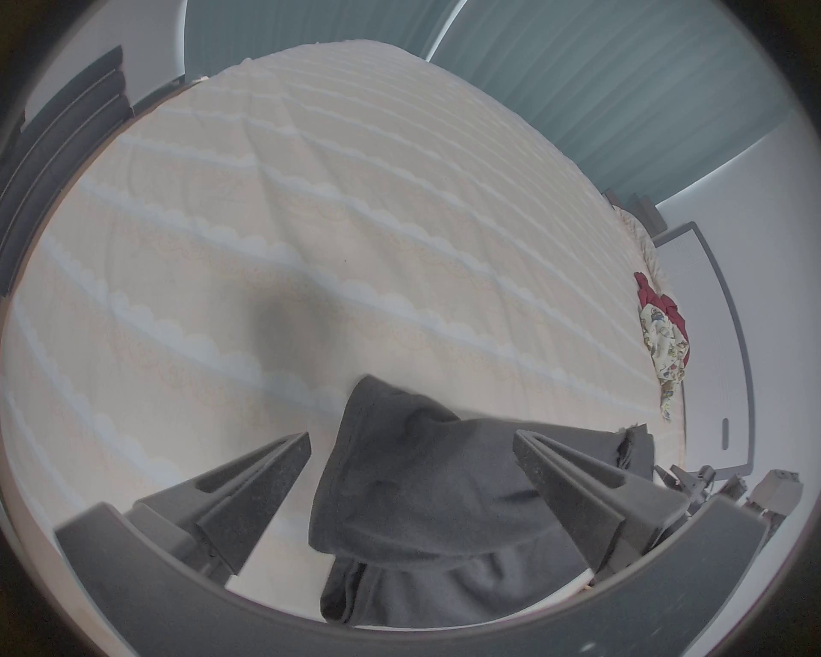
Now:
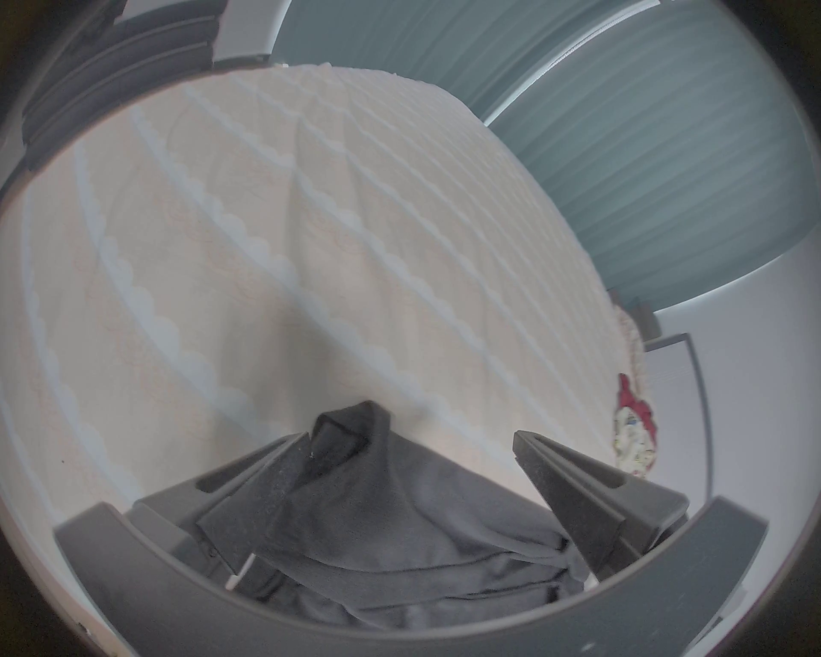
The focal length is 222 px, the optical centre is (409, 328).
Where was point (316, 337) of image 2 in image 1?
[335, 302]
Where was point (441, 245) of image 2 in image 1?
[420, 187]
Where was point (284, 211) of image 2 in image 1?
[265, 204]
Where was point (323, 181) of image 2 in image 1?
[289, 165]
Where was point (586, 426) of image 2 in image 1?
[611, 327]
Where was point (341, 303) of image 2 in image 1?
[347, 266]
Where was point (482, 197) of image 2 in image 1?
[447, 131]
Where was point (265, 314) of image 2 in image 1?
[282, 298]
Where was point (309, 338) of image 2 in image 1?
[329, 305]
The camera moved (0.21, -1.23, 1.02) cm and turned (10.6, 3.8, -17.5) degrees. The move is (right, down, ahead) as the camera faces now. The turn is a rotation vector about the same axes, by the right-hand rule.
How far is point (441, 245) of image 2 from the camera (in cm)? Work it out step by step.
Same point in image 1: (420, 187)
Lens distortion: too large to triangulate
Estimated depth ≈ 22.8 cm
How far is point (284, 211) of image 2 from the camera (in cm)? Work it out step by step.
Same point in image 1: (265, 204)
Lens distortion: too large to triangulate
Estimated depth ≈ 14.1 cm
